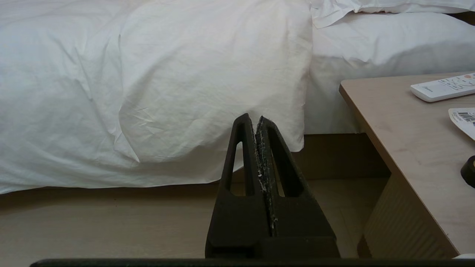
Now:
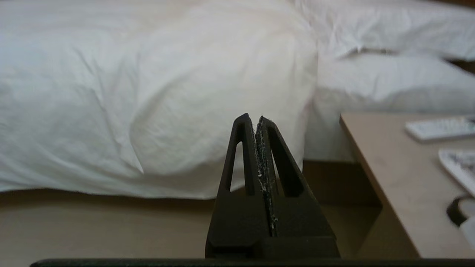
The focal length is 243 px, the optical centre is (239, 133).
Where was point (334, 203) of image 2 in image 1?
[339, 177]
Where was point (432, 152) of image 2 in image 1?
[441, 113]
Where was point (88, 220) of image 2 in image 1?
[93, 215]
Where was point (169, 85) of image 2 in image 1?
[155, 66]
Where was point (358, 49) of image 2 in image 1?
[355, 10]
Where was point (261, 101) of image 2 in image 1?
[255, 74]
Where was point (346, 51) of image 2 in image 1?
[342, 15]
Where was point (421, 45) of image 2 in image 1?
out of view
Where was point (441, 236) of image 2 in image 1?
[456, 198]
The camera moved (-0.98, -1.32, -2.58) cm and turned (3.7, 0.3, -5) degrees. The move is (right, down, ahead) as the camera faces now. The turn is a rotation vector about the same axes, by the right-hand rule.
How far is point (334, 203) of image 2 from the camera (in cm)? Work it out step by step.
Same point in image 1: (339, 177)
Lens distortion: small
With the camera's turn undone = (339, 177) rotated by (-3.7, -0.3, 5) degrees = (334, 202)
Shift in y = 202 - 203 = -1 px, too small to triangulate
Depth by eye: about 94.9 cm
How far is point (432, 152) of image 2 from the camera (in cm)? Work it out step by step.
Same point in image 1: (441, 113)
Lens distortion: small
With the camera's turn undone = (441, 113) rotated by (-3.7, -0.3, 5) degrees = (439, 146)
Shift in x = 439 - 432 = 7 px, too small to triangulate
Depth by eye: about 44.0 cm
